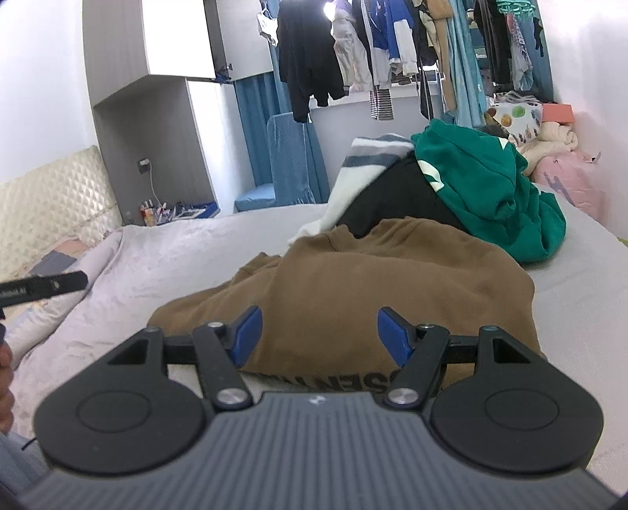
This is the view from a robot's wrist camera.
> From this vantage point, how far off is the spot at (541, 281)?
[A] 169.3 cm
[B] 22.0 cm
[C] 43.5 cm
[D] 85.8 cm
[C] 43.5 cm
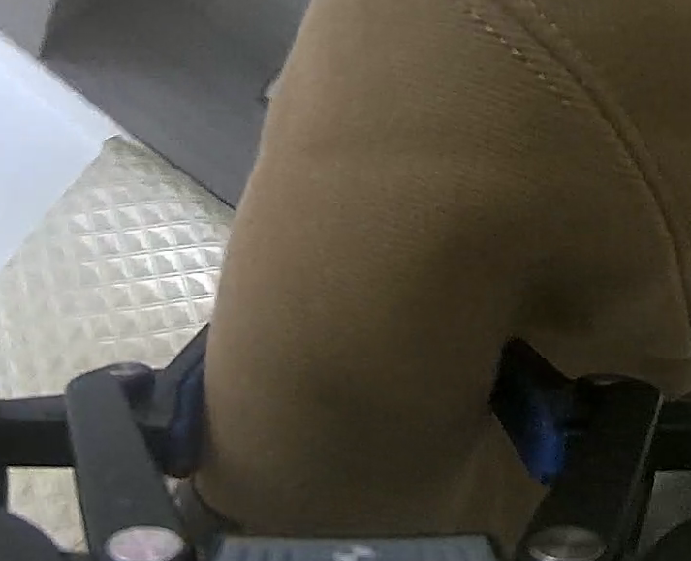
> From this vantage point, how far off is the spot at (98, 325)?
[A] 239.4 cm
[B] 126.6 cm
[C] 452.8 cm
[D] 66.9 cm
[B] 126.6 cm
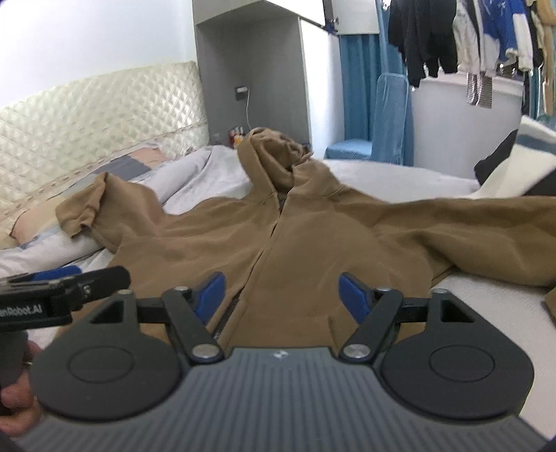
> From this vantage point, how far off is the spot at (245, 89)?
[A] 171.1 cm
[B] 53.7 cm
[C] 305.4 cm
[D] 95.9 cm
[A] 171.1 cm
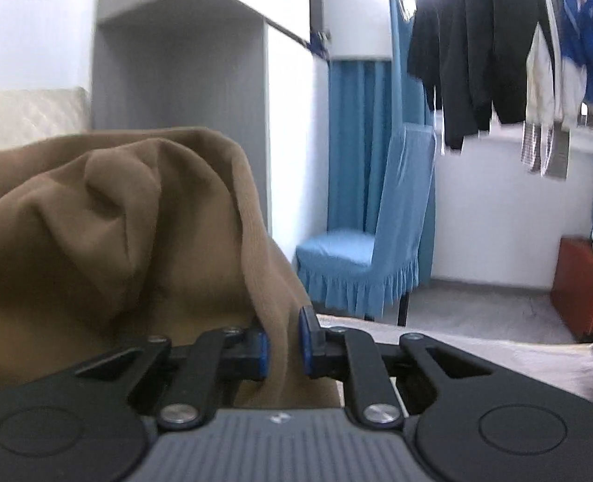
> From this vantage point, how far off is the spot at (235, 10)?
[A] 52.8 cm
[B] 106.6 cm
[B] 106.6 cm
